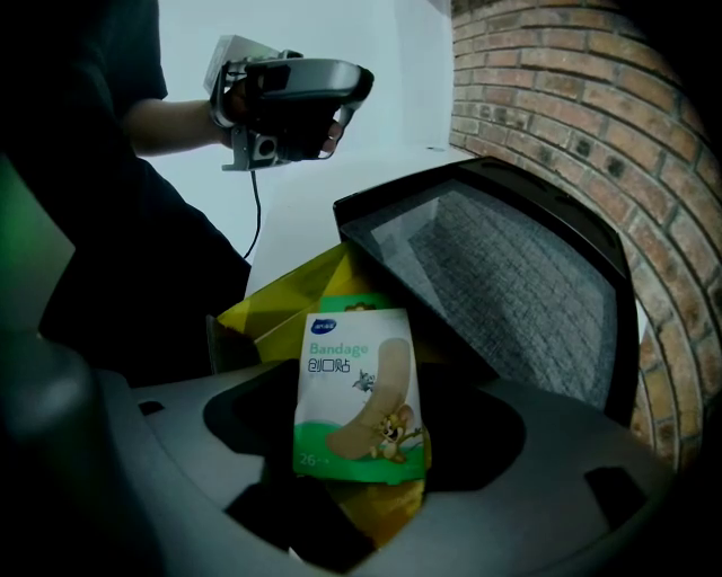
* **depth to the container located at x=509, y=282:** 8.0 cm
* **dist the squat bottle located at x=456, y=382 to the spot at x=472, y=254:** no squat bottle in view
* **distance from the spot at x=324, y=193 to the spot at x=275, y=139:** 17.7 cm
